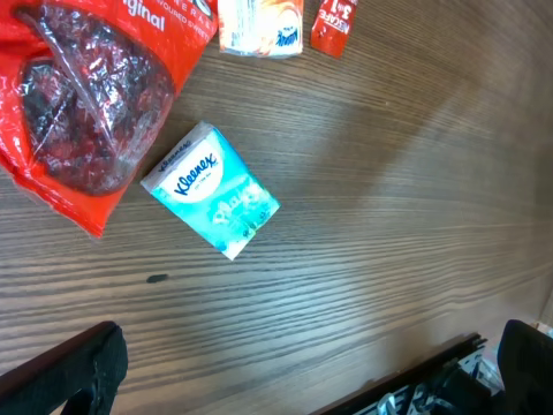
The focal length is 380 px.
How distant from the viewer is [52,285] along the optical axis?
0.221 metres

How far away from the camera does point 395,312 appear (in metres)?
0.454

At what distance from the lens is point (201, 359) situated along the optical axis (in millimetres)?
301

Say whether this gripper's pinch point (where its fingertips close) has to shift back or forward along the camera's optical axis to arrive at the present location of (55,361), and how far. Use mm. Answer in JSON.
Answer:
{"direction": "back", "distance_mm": 19}

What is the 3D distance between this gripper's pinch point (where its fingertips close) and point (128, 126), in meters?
0.128

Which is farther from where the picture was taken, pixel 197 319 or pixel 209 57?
pixel 197 319

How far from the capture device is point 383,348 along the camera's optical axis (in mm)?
465

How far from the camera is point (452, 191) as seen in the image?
43.2 cm

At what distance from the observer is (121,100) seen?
6.45 inches

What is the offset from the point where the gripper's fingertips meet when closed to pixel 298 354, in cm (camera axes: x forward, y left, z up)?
(27.6, -1.5, -11.2)

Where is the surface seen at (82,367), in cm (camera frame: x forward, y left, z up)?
(8.3, 4.1, -3.4)

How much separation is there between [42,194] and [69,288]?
0.249 ft

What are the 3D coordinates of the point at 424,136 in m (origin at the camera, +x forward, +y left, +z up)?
(0.365, -0.150, 0.072)

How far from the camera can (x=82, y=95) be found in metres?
0.153

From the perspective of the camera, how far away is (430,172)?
39.3 centimetres

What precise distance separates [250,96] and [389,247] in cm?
23.5

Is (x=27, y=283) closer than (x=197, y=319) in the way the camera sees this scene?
Yes

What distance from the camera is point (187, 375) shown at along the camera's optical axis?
0.984 ft

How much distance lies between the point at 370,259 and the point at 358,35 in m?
0.218

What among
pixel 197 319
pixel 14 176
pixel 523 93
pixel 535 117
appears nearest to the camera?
pixel 14 176

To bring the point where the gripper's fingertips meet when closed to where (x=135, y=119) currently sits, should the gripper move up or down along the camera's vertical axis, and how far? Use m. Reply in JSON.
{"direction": "up", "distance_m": 0.073}

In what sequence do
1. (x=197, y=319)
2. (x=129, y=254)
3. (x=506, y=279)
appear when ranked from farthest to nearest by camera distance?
1. (x=506, y=279)
2. (x=197, y=319)
3. (x=129, y=254)

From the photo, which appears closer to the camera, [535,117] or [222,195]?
[222,195]

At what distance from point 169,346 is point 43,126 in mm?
183

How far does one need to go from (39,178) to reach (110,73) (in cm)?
5.4

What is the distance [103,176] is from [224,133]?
0.088 meters

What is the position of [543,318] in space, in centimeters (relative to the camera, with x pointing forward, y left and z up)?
(88.0, -67.8, -28.3)
